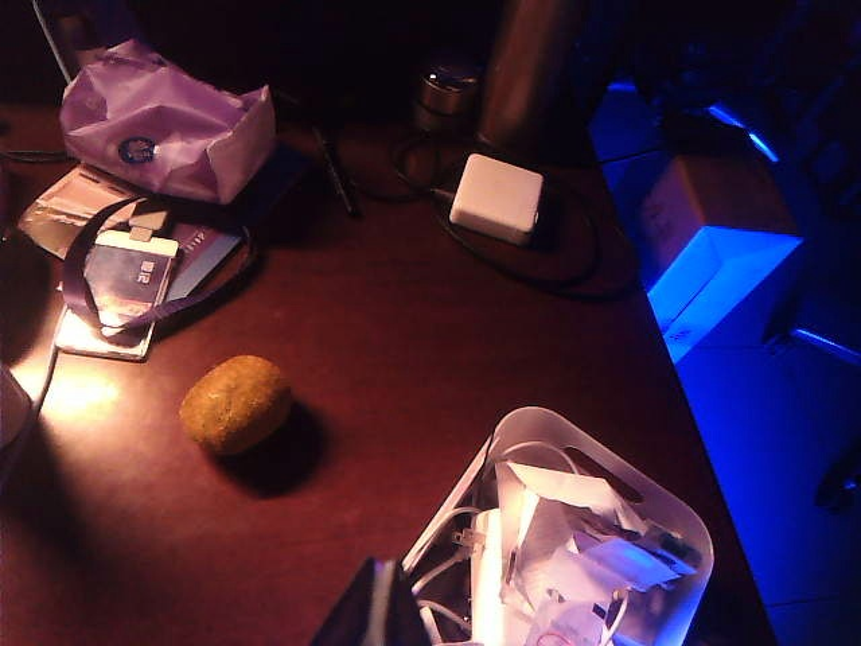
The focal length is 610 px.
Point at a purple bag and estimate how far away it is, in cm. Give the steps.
Position in the image: (180, 137)
Opposite edges: (145, 187), (185, 73)
Size in the image = √((185 − 145)² + (187 − 73)²) = 121 px
Actual size ≈ 9.5 cm
Depth = focal length × actual size ÷ size in the image = 610 × 9.5 ÷ 121 = 47.9 cm
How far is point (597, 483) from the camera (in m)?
0.362
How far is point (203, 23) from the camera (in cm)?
64.7
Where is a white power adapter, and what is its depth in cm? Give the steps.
Position in the image: (498, 195)
Opposite edges: (459, 186), (537, 212)
Size in the image = √((537 − 459)² + (212 − 186)²) = 82 px
Actual size ≈ 7.8 cm
Depth = focal length × actual size ÷ size in the image = 610 × 7.8 ÷ 82 = 58.0 cm
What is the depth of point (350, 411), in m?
0.466
